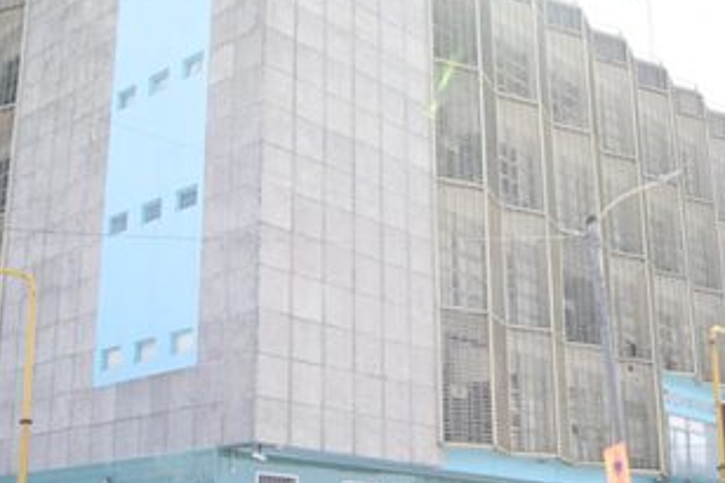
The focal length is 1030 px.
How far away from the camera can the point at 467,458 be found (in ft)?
94.6

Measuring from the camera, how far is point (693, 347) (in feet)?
130

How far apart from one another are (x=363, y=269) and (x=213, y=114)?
577 cm

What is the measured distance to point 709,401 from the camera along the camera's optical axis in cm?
3985

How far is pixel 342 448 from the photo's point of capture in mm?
25420

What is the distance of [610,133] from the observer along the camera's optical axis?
39.0m

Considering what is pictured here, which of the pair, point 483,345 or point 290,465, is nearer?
point 290,465

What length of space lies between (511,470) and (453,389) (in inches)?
126

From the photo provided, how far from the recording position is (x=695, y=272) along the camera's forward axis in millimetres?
41230

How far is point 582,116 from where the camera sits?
37426 millimetres

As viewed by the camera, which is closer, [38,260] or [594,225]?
[594,225]

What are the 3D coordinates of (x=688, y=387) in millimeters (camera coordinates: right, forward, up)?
(12363, 38743, -5535)

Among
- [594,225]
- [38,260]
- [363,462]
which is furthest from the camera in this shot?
[38,260]

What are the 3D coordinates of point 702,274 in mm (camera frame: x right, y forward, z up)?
(13810, 41602, -1343)

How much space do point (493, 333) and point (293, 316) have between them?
302 inches

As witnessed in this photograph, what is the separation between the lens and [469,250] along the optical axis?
30.7 meters

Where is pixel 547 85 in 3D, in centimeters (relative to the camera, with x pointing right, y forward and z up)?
(652, 3633, 547)

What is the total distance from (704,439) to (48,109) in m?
26.6

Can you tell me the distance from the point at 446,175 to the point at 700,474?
16.1m

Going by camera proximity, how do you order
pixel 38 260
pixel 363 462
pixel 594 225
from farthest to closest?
pixel 38 260 > pixel 363 462 > pixel 594 225

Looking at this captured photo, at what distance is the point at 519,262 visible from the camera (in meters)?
32.7

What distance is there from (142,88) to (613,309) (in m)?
17.9
